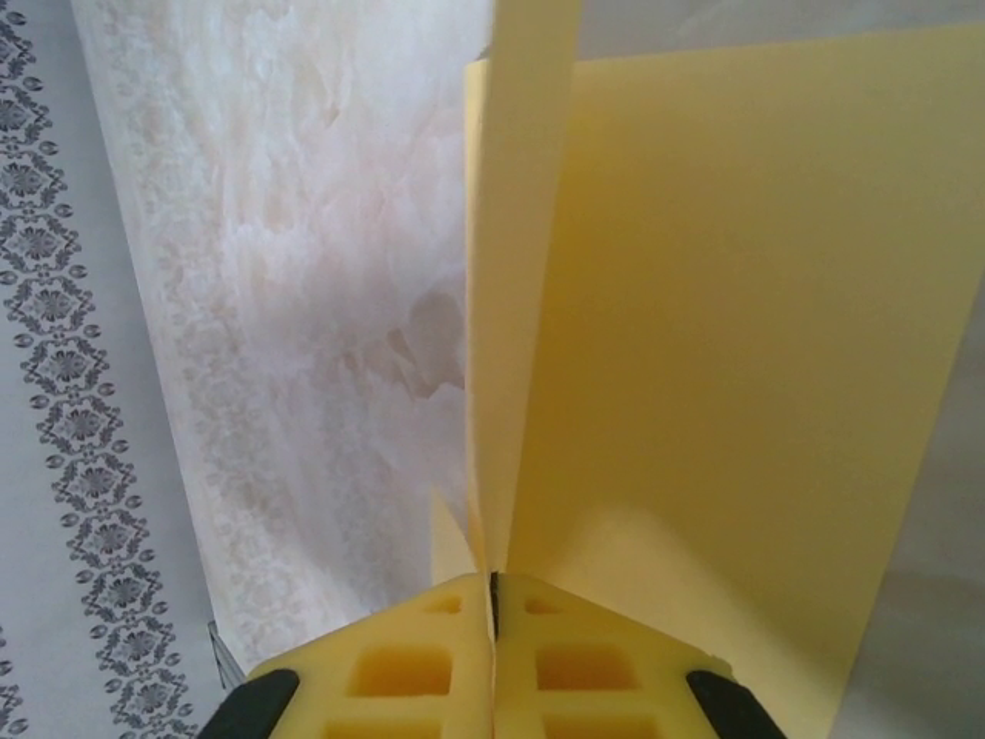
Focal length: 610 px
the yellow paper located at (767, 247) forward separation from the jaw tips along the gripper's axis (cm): 1.3
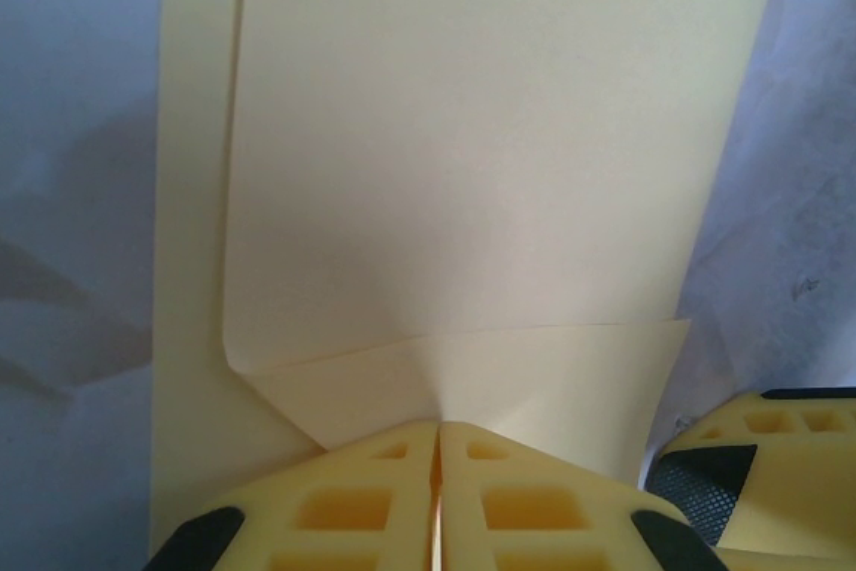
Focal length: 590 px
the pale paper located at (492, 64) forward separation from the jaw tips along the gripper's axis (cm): 1.0
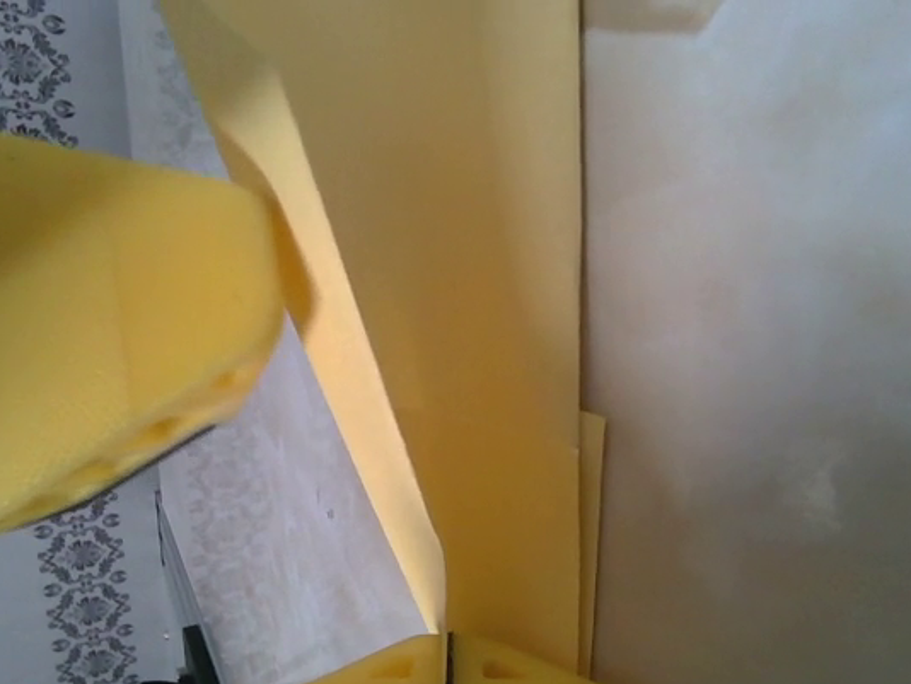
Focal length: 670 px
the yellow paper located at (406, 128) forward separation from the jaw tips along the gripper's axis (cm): 0.7
